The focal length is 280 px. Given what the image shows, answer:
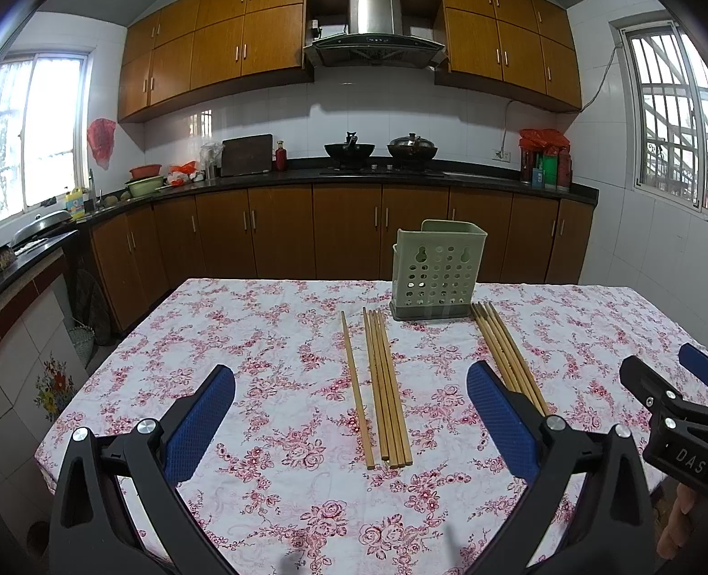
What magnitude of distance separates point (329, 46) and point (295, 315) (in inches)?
64.11

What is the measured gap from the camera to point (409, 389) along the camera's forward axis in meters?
0.295

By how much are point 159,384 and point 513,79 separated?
85.64 inches

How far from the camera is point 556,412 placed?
235mm

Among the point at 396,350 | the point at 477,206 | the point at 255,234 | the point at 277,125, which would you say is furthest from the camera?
the point at 277,125

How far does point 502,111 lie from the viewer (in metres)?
1.615

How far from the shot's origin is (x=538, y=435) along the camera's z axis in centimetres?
6.1

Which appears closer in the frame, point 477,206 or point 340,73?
point 477,206

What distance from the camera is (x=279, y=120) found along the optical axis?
68.32 inches

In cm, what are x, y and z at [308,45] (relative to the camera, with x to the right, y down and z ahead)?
(-25.9, -140.9, 116.0)

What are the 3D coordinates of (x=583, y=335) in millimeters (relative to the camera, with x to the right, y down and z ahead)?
(400, 85, 360)

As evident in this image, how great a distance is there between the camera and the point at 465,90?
1.574 m

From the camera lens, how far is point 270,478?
19.2 centimetres

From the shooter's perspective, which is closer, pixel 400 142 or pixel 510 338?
pixel 510 338

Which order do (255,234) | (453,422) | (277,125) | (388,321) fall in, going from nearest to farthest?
(453,422) → (388,321) → (255,234) → (277,125)

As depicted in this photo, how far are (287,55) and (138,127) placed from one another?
1555mm

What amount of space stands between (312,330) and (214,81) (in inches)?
73.24

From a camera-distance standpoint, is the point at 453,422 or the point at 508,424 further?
the point at 453,422

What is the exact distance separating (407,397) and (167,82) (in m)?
2.307

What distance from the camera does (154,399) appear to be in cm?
25.0

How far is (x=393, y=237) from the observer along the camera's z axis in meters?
1.539

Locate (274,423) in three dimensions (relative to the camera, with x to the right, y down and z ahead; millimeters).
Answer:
(-79, 136, 249)

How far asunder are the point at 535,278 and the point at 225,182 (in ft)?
6.904
